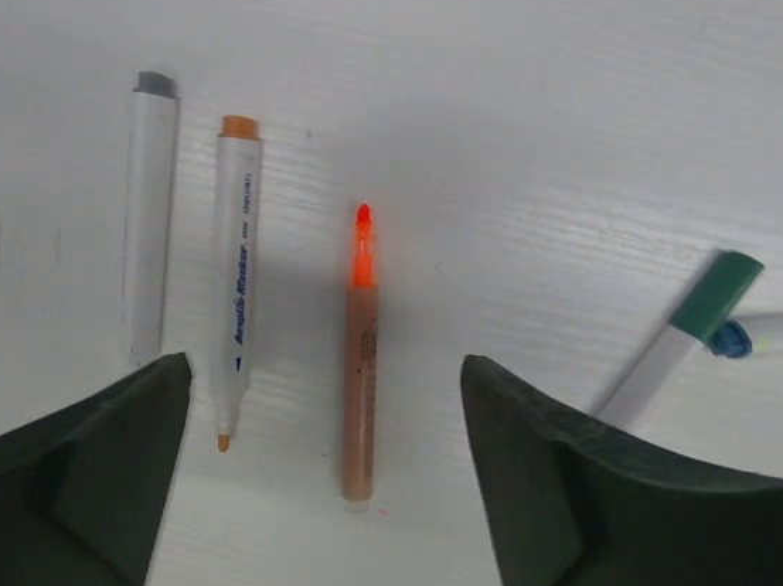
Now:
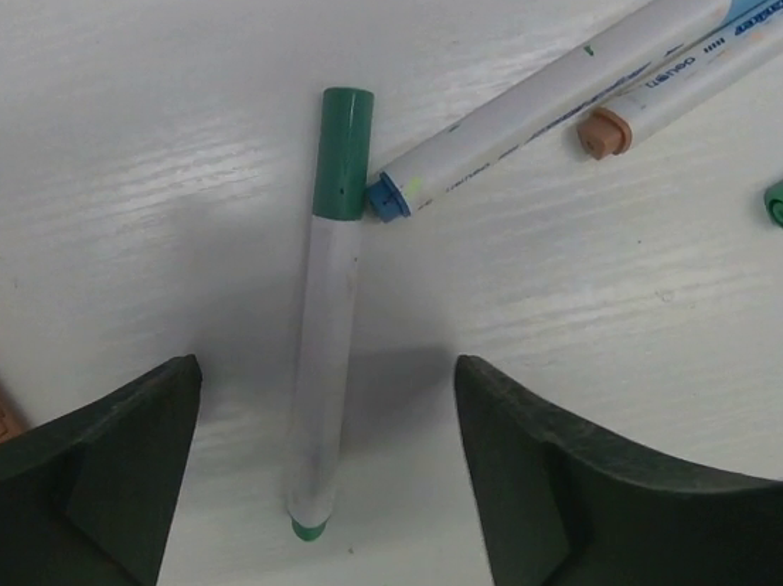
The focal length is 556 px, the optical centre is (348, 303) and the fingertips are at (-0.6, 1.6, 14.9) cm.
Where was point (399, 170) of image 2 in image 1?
[756, 326]
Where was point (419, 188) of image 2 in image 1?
[767, 346]
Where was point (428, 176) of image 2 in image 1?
[777, 340]
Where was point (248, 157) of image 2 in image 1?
[647, 266]
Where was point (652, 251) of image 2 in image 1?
out of view
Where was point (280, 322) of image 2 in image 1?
[600, 380]
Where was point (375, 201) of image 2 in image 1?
[726, 339]
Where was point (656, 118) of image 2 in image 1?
out of view
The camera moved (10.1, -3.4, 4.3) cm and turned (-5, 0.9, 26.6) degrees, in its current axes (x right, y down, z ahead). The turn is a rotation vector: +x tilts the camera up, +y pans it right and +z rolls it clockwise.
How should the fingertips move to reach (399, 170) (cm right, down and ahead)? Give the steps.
In image 1: (756, 326)
Lens distortion: small
Corrected for the turn = (756, 326) rotated by (5, -0.9, -26.6) degrees = (705, 95)
Disparity in x = 705 − 399 = 306 px
Pixels from centre = 705 − 348 = 357 px
Depth = (focal length × move right − pixels from centre × move ahead) / disparity = (556 × 10.1 − 357 × 4.3) / 306 = (5615.6 − 1535.1) / 306 = 4080.5 / 306 = 13.3 cm
Right of the camera = (x − centre x) × depth / focal length = (399 − 348) × 13.3 / 556 = 1.2 cm
Down from the camera = (y − centre y) × depth / focal length = (170 − 303) × 13.3 / 556 = -3.2 cm
From the fingertips = (right, down, depth) − fingertips = (1.2, -3.2, 13.3) − (-0.6, 1.6, 14.9) = (1.8, -4.8, -1.6) cm
Between the fingers? no
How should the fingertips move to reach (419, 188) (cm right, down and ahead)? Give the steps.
In image 1: (767, 346)
Lens distortion: small
Corrected for the turn = (767, 346) rotated by (5, -0.9, -26.6) degrees = (723, 109)
Disparity in x = 723 − 419 = 304 px
Pixels from centre = 723 − 348 = 375 px
Depth = (focal length × move right − pixels from centre × move ahead) / disparity = (556 × 10.1 − 375 × 4.3) / 304 = (5615.6 − 1612.5) / 304 = 4003.1 / 304 = 13.2 cm
Right of the camera = (x − centre x) × depth / focal length = (419 − 348) × 13.2 / 556 = 1.7 cm
Down from the camera = (y − centre y) × depth / focal length = (188 − 303) × 13.2 / 556 = -2.7 cm
From the fingertips = (right, down, depth) − fingertips = (1.7, -2.7, 13.2) − (-0.6, 1.6, 14.9) = (2.3, -4.3, -1.7) cm
Between the fingers? no
